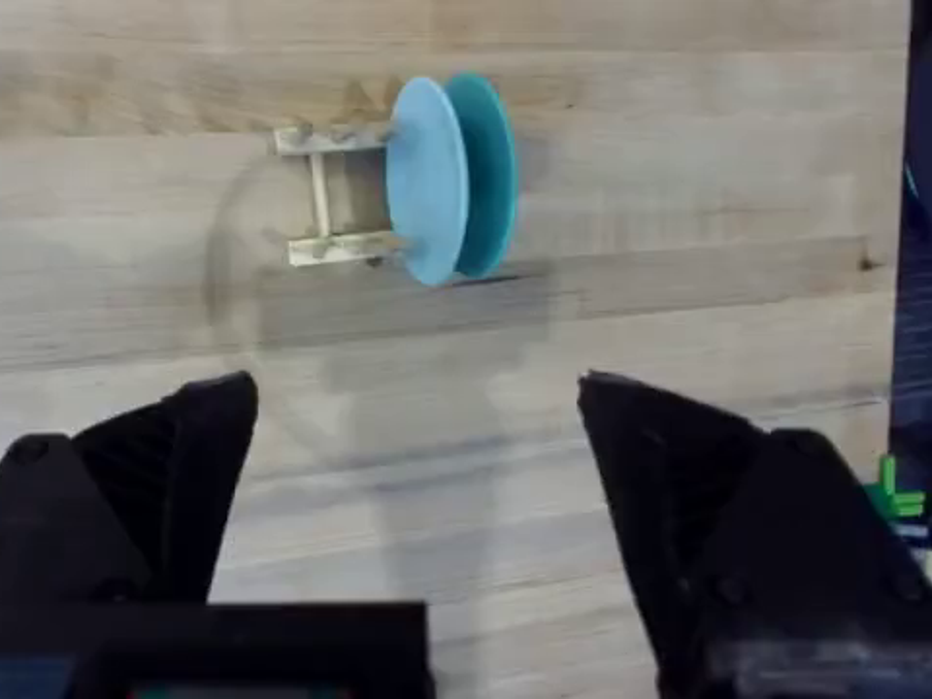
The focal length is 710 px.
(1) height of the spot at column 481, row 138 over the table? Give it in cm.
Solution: About 9.6 cm
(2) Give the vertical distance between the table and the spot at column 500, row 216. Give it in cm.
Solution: About 11.0 cm
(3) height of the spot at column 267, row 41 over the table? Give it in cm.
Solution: About 0.0 cm
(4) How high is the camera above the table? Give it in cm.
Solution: About 46.0 cm
